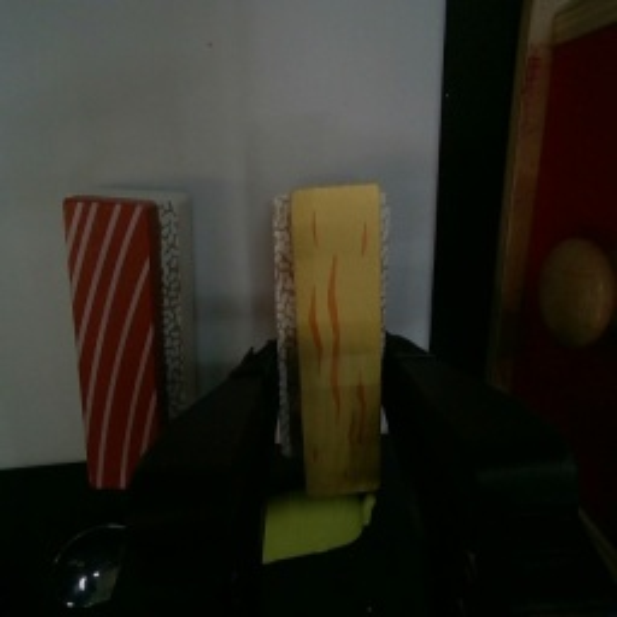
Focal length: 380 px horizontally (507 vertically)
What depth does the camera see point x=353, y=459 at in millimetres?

~112 mm

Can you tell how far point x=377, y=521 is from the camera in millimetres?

~190 mm

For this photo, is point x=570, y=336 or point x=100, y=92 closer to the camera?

point x=570, y=336

